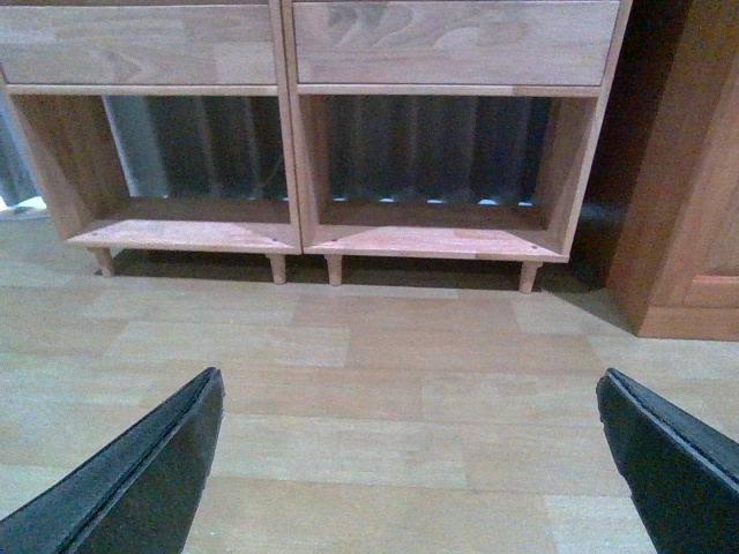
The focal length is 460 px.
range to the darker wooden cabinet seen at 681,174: 80.0 cm
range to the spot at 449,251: 106.9 cm
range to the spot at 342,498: 66.6 cm
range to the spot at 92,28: 81.7 cm
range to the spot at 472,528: 62.7 cm
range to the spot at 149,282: 114.3 cm
